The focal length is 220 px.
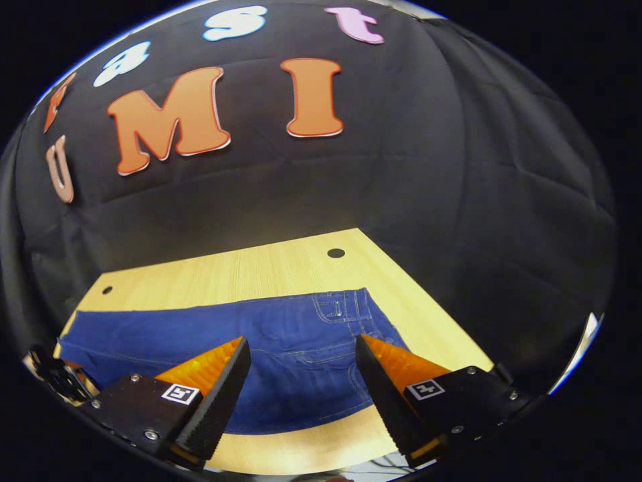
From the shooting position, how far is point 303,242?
0.662 meters

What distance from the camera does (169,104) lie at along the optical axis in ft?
1.052

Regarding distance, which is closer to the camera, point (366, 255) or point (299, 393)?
point (299, 393)

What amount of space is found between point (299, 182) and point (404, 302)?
1.395 feet

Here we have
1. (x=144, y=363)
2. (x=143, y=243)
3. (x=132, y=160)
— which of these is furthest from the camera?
(x=143, y=243)

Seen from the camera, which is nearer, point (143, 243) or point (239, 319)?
point (239, 319)

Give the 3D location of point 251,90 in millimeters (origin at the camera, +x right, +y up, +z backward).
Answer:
(-153, 419, -375)

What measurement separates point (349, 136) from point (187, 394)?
633 millimetres

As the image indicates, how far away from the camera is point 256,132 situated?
44.5cm

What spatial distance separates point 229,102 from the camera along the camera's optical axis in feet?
1.238

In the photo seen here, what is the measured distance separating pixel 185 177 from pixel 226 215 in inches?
6.58

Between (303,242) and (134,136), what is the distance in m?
0.617

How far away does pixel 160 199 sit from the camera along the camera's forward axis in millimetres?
441

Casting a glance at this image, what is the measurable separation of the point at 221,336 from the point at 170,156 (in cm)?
48.7

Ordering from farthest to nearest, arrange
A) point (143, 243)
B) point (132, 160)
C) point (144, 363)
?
point (143, 243)
point (132, 160)
point (144, 363)

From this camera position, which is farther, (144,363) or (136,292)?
(136,292)

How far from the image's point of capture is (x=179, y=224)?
50.2 cm

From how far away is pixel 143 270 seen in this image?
515 mm

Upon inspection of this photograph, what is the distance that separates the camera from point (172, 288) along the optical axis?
17.68 inches

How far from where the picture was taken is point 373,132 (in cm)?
53.9

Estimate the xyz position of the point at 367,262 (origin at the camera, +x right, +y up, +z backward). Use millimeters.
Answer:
(122, -61, -547)

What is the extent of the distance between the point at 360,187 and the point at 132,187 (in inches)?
26.24

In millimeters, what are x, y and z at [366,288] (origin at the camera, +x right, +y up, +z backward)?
(102, -116, -452)
